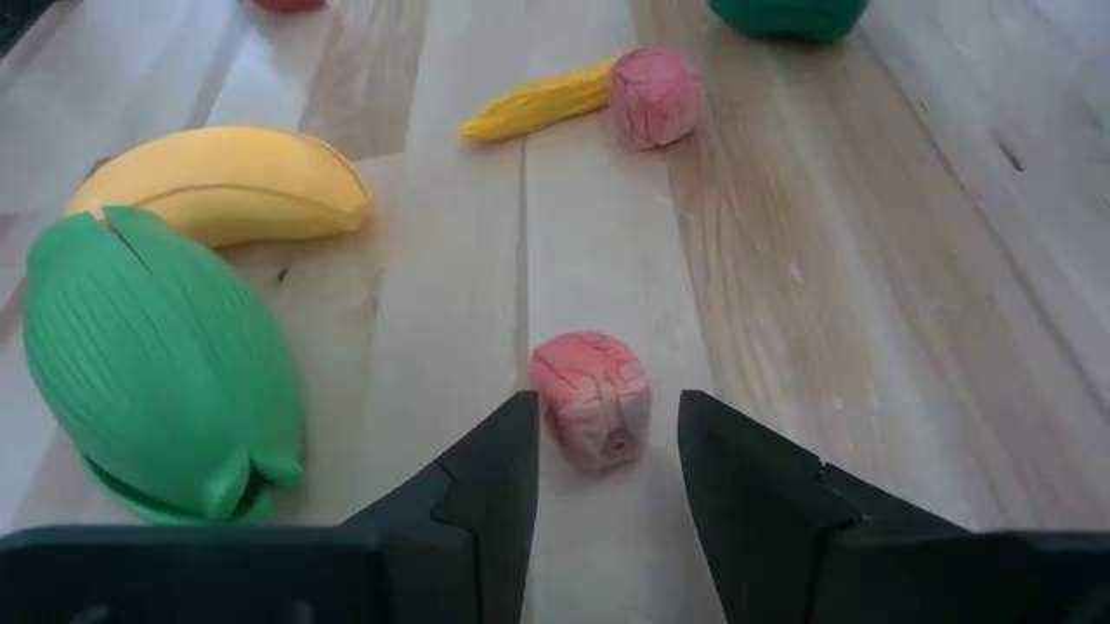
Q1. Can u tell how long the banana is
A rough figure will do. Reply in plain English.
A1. Around 8 centimeters long.

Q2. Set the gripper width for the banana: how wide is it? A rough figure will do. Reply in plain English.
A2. Probably around 3 centimeters.

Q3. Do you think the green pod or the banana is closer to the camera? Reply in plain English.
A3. the green pod

